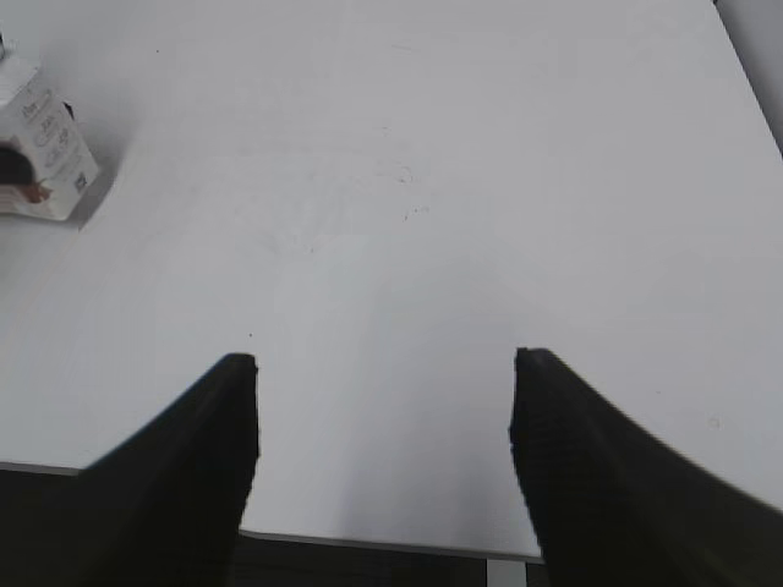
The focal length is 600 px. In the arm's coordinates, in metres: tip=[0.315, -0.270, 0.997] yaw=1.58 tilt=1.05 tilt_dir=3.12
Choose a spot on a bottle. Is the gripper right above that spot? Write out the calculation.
Bottle: pixel (39, 147)
Where the gripper would land: (362, 582)
Error right in the image ≈ -0.203 m
Error up in the image ≈ 0.237 m
Image right, in the arm's axes = (cos(yaw), sin(yaw)) = (cos(1.58), sin(1.58)) = (-0.009, 1.000)
Image up, in the arm's axes = (-sin(yaw), cos(yaw)) = (-1.000, -0.009)
Move = error right × image right + error up × image up = -0.203 × (-0.009, 1.000) + 0.237 × (-1.000, -0.009) = (-0.235, -0.205) m
New position = tip + move = (0.315, -0.270) + (-0.235, -0.205) = (0.080, -0.475) m
Length of the move = √((-0.235)² + (-0.205)²) = 0.312 m
Lined up (within 0.02 m)? 0.312 ≥ 0.02, so no
